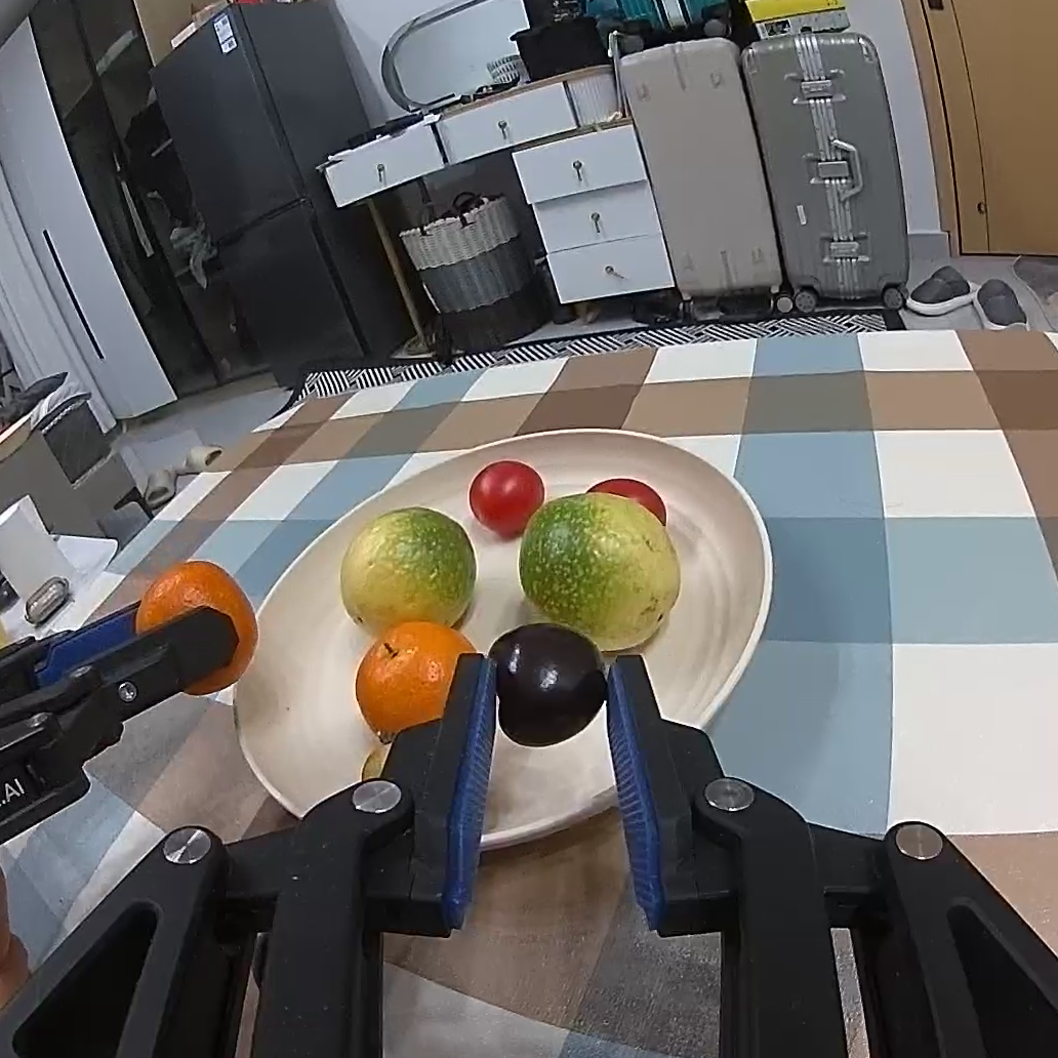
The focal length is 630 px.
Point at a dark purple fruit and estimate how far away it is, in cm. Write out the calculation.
Pixel: (547, 684)
Endpoints: (541, 623), (559, 743)
Span in pixels = sqrt((559 - 541)^2 + (743 - 623)^2) = 121 px
Physical span: about 2.6 cm
Depth = focal length * physical span / span in pixels = 630 * 2.6 / 121 = 13.5 cm
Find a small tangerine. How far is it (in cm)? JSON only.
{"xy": [409, 674], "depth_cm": 18.2}
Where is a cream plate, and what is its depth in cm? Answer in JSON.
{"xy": [735, 574], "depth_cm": 21.0}
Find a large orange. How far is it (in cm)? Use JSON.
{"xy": [195, 587], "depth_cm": 16.5}
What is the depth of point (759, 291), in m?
1.665
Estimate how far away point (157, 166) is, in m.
1.980
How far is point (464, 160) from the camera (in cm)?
167.0
